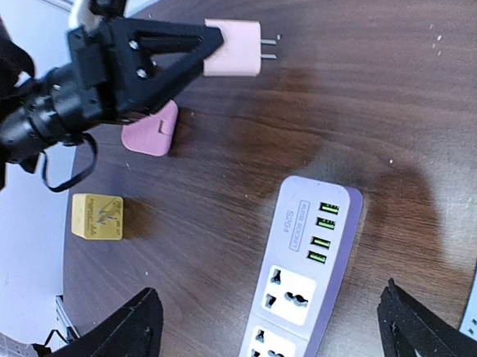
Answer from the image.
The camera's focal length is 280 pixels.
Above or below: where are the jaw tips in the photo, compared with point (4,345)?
above
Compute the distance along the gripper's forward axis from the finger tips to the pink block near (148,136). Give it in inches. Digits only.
8.2
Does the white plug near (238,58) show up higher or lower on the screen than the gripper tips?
higher
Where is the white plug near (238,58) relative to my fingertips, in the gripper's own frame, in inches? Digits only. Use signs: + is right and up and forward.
-0.9, 3.0, 5.8
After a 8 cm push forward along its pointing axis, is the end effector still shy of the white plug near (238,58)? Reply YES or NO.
YES
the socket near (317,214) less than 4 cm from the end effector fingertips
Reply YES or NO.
NO
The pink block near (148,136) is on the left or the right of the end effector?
left
